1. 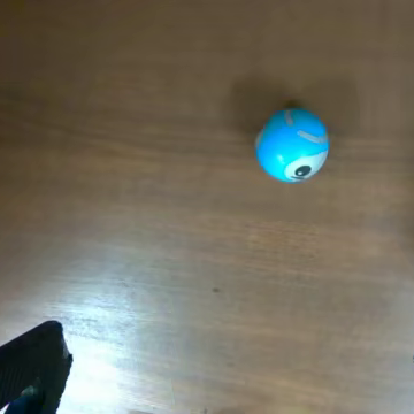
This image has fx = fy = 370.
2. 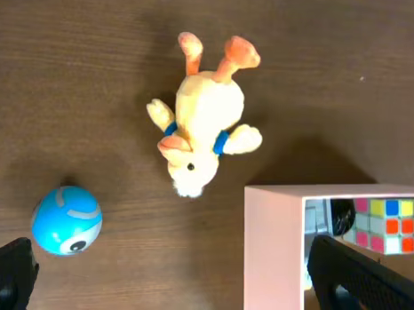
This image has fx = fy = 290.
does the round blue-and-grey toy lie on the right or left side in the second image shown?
left
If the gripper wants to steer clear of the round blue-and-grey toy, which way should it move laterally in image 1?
left
